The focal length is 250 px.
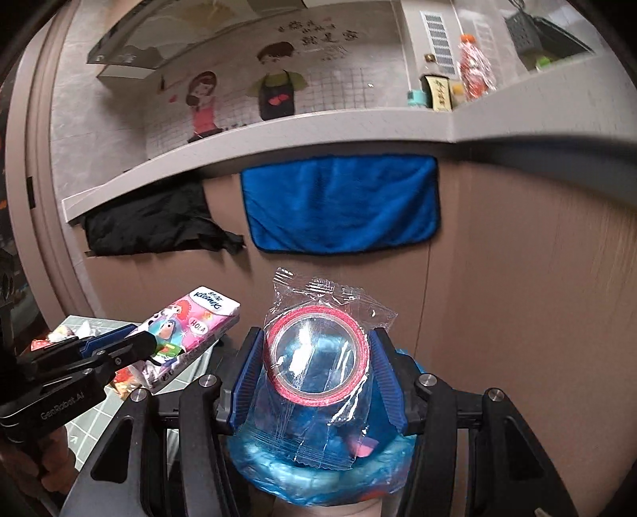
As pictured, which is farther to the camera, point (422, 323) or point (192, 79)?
point (192, 79)

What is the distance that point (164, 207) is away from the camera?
0.494 meters

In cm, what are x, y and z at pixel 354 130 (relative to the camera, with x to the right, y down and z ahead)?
(5.9, -21.8, 33.5)

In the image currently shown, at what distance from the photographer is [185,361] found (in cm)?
15.6

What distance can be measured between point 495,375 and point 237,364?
0.971 feet

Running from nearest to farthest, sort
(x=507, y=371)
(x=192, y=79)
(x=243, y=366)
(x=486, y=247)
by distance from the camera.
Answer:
(x=243, y=366), (x=507, y=371), (x=486, y=247), (x=192, y=79)

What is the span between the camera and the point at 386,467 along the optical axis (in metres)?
0.171

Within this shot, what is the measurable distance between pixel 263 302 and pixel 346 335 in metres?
0.457

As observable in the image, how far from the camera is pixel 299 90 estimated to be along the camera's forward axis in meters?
0.791

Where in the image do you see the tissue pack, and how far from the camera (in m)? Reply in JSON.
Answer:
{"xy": [186, 330], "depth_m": 0.168}

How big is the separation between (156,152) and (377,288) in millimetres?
1347

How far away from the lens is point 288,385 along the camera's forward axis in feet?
0.323

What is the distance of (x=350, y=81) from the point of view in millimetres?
738

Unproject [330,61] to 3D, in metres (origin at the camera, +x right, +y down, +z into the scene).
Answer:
(0.053, -0.829, 0.707)

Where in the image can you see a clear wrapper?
[318,353]

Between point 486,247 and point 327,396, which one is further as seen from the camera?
point 486,247

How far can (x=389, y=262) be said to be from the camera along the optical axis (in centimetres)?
44.1

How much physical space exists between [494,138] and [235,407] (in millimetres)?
316

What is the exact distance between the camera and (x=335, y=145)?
36.6 centimetres
